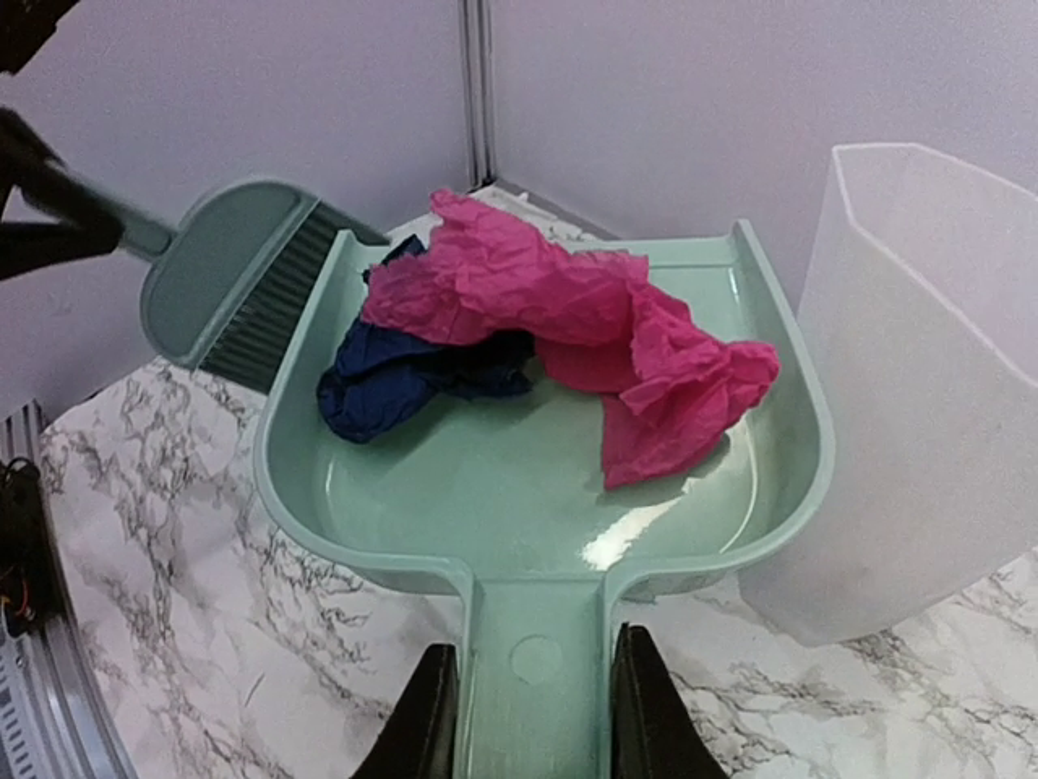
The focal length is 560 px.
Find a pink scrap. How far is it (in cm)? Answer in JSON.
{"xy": [618, 340], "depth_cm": 14.4}
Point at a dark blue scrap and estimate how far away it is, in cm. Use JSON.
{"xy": [386, 372], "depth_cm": 14.7}
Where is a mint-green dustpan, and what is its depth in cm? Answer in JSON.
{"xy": [480, 503], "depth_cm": 14.1}
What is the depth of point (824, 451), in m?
0.109
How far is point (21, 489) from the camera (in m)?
0.401
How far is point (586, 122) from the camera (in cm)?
64.8
